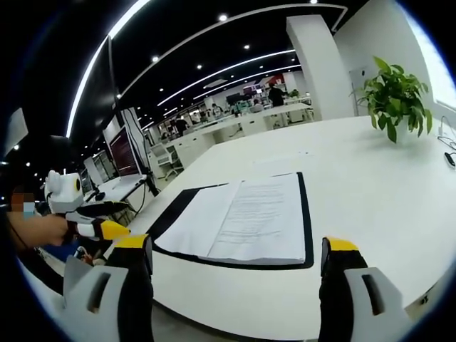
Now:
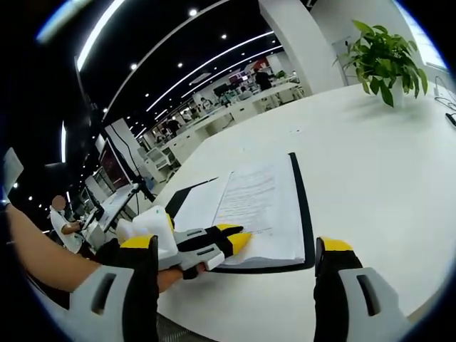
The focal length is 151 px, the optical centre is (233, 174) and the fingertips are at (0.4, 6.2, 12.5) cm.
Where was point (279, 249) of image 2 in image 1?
[283, 251]
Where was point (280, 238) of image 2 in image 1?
[284, 242]
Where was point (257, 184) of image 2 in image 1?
[266, 195]
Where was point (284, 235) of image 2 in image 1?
[288, 240]
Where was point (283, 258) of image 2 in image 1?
[287, 258]
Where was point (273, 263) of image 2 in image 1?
[277, 262]
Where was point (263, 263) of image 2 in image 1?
[267, 262]
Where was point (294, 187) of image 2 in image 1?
[299, 202]
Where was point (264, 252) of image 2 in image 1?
[269, 252]
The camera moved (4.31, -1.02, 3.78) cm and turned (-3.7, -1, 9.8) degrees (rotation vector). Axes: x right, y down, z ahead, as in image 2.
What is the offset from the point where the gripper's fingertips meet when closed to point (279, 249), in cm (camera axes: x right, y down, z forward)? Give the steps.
Same point in image 1: (283, 251)
Lens distortion: noticeable, but triangulation still works here
With the camera's turn undone = (283, 251) rotated by (3.7, 1, -9.8) degrees = (296, 230)
Disparity in y = 230 - 249 = -19 px
Pixels from centre = 230 - 174 = 56 px
Depth = (focal length * move down - pixels from centre * move ahead) / disparity = (151 * (-1.02) - 56 * 3.78) / (-19) = (-154.02 - 211.68) / (-19) = -365.7 / (-19) = 19.2 cm
Right of the camera ~ 6.7 cm
Down from the camera ~ 10.8 cm
Offset = (right, down, depth) - fingertips = (6.7, 10.8, 19.2) - (0.4, 6.2, 12.5) = (6.3, 4.6, 6.7) cm
Between the fingers? no
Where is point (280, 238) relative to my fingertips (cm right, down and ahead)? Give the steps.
Same point in image 1: (284, 242)
Lens distortion: too large to triangulate
Estimated depth ~ 20.8 cm
Right of the camera ~ 7.1 cm
Down from the camera ~ 9.7 cm
Offset = (right, down, depth) - fingertips = (7.1, 9.7, 20.8) - (0.4, 6.2, 12.5) = (6.7, 3.5, 8.3) cm
Between the fingers? no
